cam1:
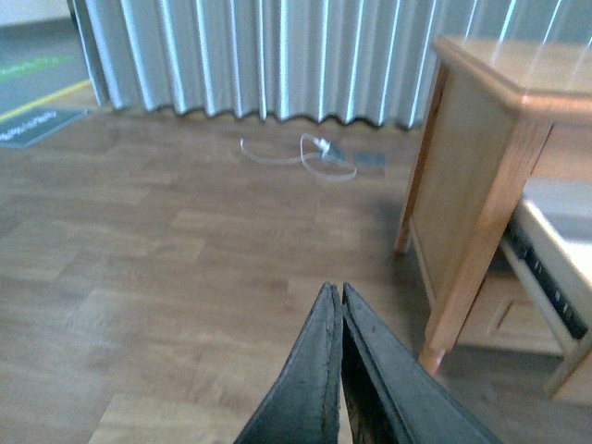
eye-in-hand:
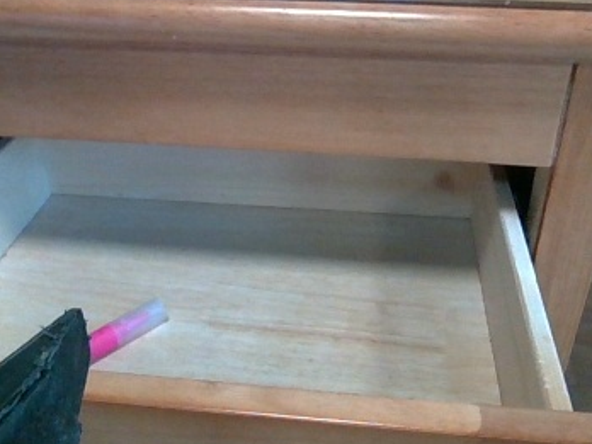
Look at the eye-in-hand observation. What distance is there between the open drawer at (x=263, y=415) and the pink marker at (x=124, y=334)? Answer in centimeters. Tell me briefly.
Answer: The open drawer at (x=263, y=415) and the pink marker at (x=124, y=334) are 19.6cm apart.
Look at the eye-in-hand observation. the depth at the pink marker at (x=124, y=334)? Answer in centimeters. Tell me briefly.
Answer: The estimated depth of the pink marker at (x=124, y=334) from the camera is 41.5cm.
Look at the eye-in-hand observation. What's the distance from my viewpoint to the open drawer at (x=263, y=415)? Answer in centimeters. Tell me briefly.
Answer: The open drawer at (x=263, y=415) is at a depth of 24.2cm.
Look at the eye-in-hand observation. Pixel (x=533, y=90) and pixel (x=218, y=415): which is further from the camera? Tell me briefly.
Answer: Checking pixel (x=533, y=90) against pixel (x=218, y=415), the farther from the camera turns out to be pixel (x=533, y=90).
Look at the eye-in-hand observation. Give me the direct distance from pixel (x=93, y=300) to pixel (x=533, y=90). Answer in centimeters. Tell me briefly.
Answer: The direct distance between pixel (x=93, y=300) and pixel (x=533, y=90) works out to 30.3cm.
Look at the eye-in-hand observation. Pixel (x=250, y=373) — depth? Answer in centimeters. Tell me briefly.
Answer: The z-distance from the camera to pixel (x=250, y=373) is 39.8cm.
